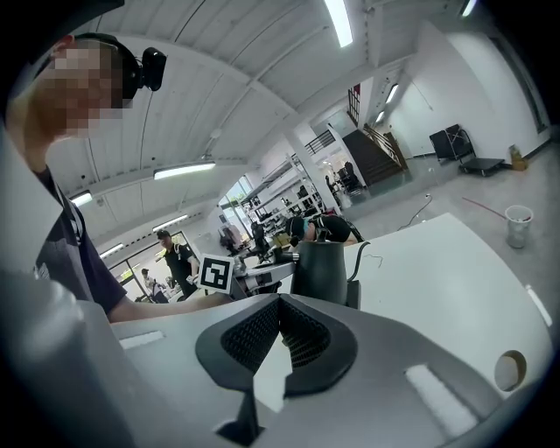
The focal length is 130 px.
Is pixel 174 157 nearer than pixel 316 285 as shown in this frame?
No

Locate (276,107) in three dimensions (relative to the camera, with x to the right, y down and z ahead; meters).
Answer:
(-0.071, -2.363, 2.080)

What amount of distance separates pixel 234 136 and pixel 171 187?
6.043 feet

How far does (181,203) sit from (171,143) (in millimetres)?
2267

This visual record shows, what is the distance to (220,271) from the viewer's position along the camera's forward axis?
215 mm

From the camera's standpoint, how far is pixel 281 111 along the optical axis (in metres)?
2.26

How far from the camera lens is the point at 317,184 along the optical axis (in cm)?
288.0

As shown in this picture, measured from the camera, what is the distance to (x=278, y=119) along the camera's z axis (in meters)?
2.49

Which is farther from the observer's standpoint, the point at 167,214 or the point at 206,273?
the point at 167,214

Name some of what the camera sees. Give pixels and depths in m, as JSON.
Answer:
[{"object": "kettle", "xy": [318, 264], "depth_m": 0.254}]

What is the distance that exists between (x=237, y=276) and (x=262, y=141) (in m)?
3.64

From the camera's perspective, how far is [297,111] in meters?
2.37

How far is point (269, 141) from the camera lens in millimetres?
2968

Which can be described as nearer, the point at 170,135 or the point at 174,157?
the point at 170,135

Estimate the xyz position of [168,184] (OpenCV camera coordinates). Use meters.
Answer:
(-2.451, -0.936, 2.308)

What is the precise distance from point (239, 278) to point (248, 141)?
10.999 feet

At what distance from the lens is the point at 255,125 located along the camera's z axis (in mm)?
2341

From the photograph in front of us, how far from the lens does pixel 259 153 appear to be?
127.21 inches
